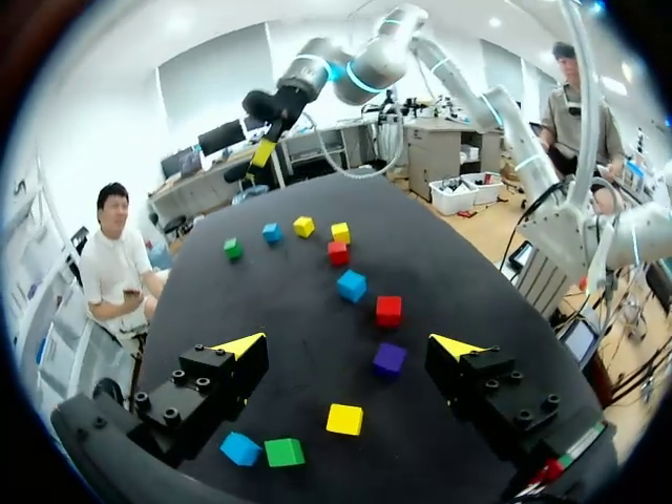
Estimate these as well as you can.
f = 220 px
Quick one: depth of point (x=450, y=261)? 35.4 cm
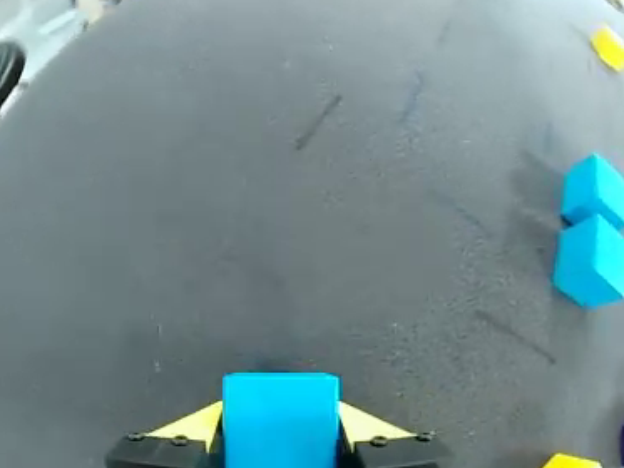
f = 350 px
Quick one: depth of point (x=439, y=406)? 11.9 cm
